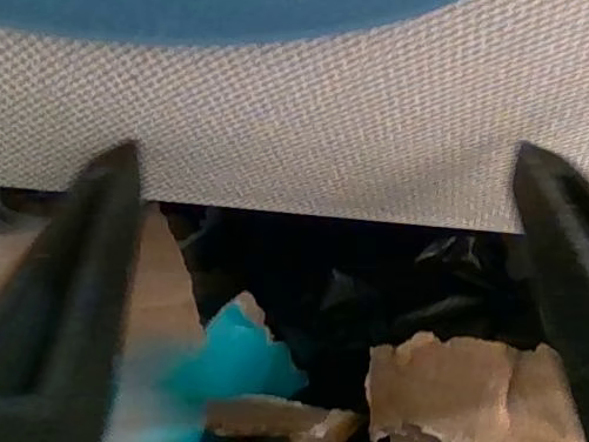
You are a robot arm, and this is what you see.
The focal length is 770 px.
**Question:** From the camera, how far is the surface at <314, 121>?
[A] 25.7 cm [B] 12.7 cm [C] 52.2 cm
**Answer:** [B] 12.7 cm

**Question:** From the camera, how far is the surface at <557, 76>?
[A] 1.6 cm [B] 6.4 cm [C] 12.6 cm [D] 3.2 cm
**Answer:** [C] 12.6 cm

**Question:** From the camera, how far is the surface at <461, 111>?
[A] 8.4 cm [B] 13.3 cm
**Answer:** [B] 13.3 cm

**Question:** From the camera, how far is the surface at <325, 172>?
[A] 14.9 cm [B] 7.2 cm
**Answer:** [A] 14.9 cm

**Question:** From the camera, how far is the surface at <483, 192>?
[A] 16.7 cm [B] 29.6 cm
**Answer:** [A] 16.7 cm

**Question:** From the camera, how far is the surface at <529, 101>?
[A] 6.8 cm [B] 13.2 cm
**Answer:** [B] 13.2 cm

